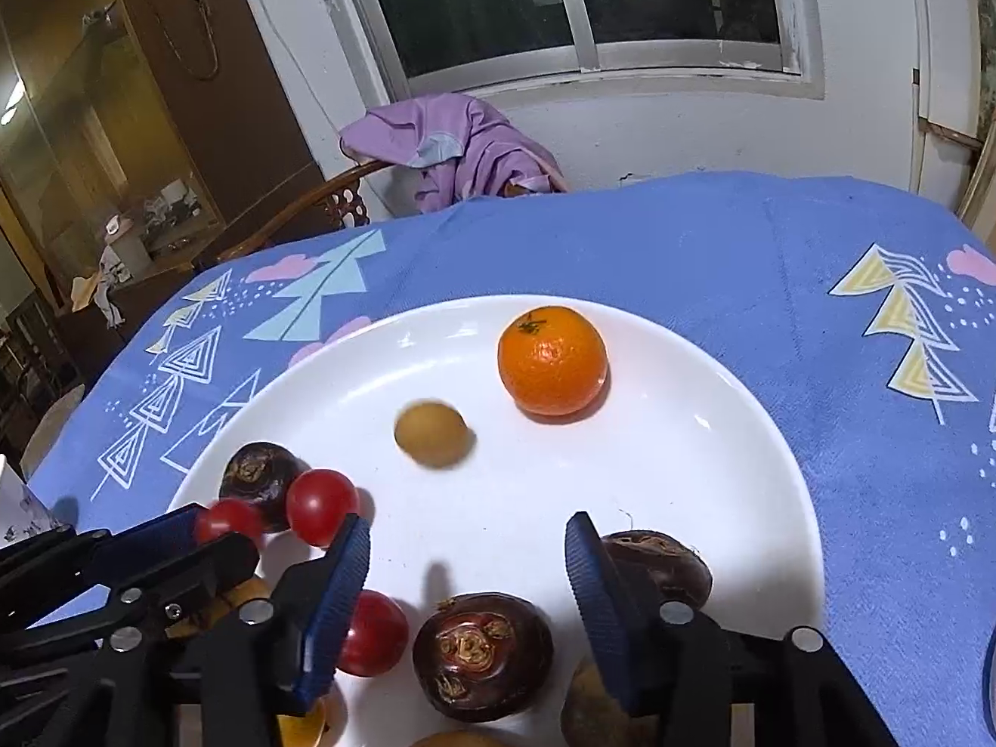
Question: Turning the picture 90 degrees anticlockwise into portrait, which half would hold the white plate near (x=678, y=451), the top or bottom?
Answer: Top

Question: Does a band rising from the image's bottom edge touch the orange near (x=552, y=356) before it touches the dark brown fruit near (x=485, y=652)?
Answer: No

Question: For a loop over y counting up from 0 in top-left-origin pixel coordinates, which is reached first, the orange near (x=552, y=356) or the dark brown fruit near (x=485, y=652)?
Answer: The orange

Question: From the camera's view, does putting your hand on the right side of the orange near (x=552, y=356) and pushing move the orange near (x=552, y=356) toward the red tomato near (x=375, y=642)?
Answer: Yes

